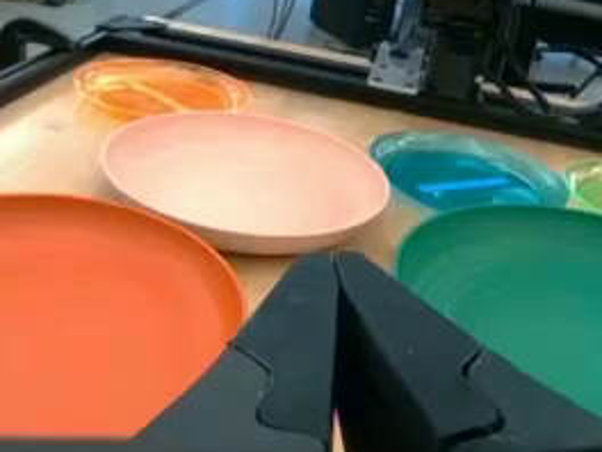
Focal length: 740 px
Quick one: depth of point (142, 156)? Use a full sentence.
In this image, the depth of point (142, 156) is roughly 21.7 inches.
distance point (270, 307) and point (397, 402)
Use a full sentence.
Point (397, 402) lies at a distance from point (270, 307) of about 0.8 inches.
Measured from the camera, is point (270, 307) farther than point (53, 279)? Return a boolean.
false
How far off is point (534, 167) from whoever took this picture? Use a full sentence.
The distance from the camera to point (534, 167) comes out to 25.4 inches.
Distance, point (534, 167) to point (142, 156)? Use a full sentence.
A straight line from point (534, 167) to point (142, 156) would be 13.2 inches long.
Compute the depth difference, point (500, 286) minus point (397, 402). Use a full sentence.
Seen from the camera, point (500, 286) lies further off than point (397, 402) by about 15.0 inches.
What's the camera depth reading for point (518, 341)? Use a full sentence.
In this image, the depth of point (518, 341) is roughly 16.2 inches.
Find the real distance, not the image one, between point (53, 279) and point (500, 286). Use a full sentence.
A straight line from point (53, 279) to point (500, 286) would be 10.2 inches long.
